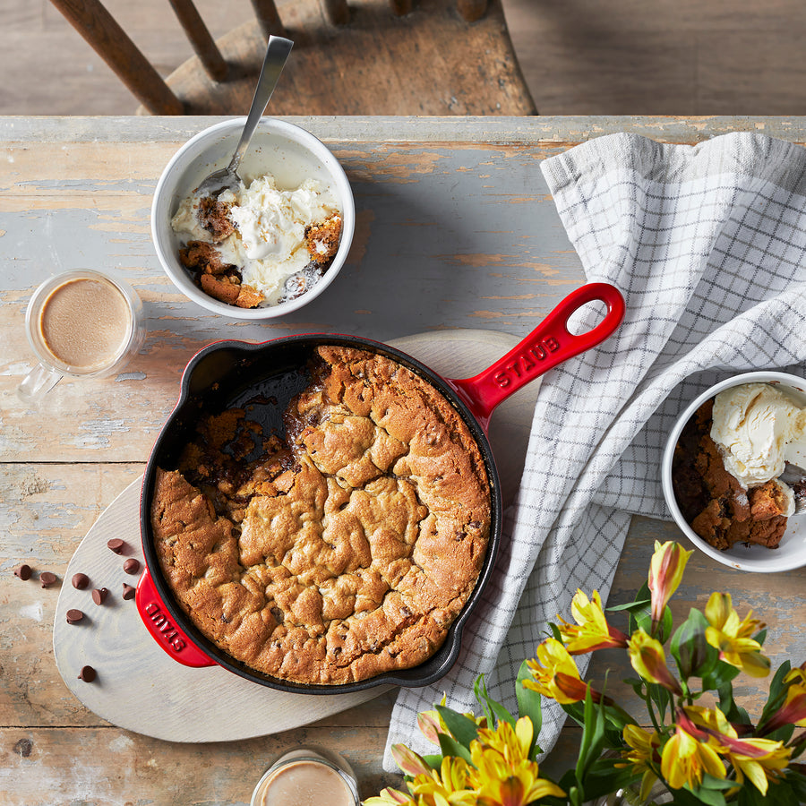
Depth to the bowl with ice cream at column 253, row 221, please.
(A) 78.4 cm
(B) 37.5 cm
A
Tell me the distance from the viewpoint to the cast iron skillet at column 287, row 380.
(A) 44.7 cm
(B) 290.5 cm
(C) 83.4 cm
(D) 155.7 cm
C
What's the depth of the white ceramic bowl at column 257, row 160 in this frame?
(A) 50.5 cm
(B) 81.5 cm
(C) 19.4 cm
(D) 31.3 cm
B
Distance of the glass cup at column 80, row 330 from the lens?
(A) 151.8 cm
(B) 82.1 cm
B
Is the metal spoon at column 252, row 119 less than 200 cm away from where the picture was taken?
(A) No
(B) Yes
B
